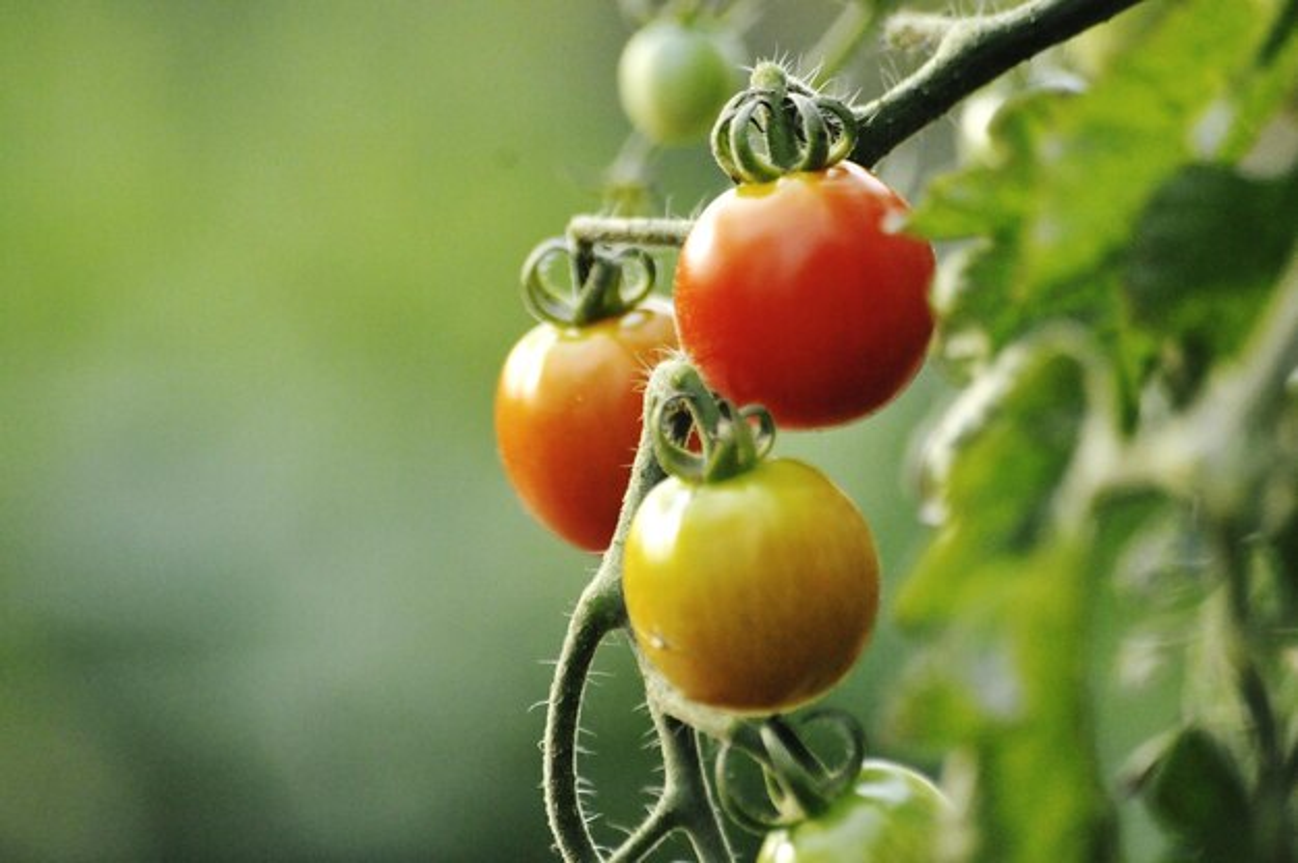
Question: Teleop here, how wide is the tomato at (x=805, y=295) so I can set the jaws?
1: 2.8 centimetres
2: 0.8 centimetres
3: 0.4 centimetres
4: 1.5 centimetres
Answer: 1

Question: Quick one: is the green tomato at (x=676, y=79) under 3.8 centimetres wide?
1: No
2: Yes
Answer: 2

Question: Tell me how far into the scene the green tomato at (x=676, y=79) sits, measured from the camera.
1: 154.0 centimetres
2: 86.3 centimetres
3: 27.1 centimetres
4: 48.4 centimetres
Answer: 4

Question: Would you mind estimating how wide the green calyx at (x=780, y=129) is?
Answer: 1.5 centimetres

